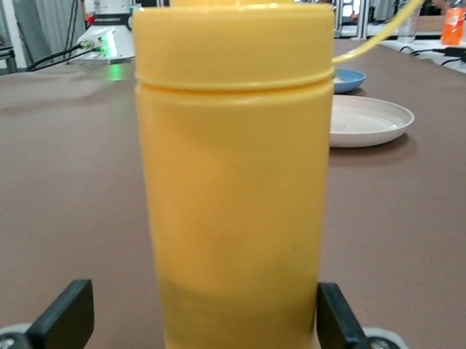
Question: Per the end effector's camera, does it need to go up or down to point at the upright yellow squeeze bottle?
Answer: Up

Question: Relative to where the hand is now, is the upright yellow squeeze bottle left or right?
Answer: Right

